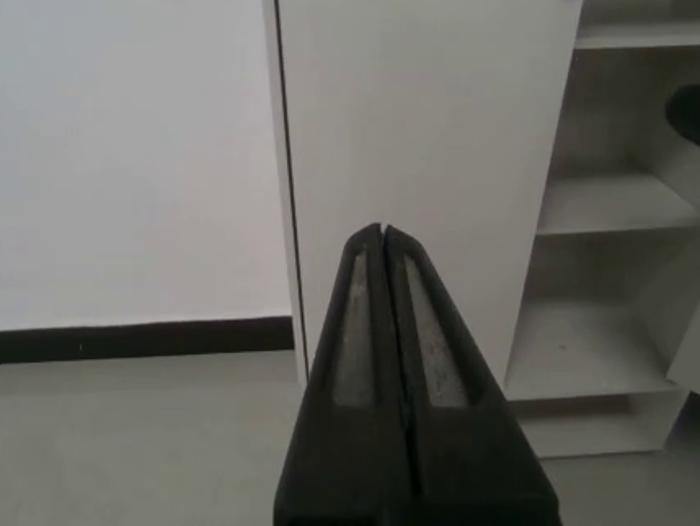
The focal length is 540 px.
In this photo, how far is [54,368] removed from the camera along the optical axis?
766 mm

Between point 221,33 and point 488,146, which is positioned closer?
point 488,146

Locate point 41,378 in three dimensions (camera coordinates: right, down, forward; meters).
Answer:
(-0.449, 0.168, 0.755)

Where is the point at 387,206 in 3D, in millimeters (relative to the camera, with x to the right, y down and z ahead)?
(32, -48, 453)

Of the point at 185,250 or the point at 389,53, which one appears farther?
the point at 185,250

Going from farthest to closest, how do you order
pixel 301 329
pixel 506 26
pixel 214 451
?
pixel 214 451 > pixel 301 329 > pixel 506 26

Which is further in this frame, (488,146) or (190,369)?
(190,369)

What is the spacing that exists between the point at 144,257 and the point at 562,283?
1.914 ft

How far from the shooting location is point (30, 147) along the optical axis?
2.076ft

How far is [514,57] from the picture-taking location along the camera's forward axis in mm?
397

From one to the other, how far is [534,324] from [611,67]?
33.1 centimetres

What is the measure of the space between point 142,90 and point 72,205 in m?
0.180

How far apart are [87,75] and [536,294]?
0.636 meters

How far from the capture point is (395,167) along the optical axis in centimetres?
43.4

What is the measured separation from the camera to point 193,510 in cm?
62.2

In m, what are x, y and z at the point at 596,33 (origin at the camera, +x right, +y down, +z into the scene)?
(0.222, -0.207, 0.479)

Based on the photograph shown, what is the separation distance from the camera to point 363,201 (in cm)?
44.7

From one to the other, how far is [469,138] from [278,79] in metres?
0.157

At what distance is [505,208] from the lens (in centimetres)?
46.7

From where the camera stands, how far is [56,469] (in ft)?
2.152

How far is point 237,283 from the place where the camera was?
74.4cm

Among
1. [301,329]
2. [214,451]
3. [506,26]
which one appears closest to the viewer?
[506,26]

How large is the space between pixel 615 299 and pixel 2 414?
2.825ft
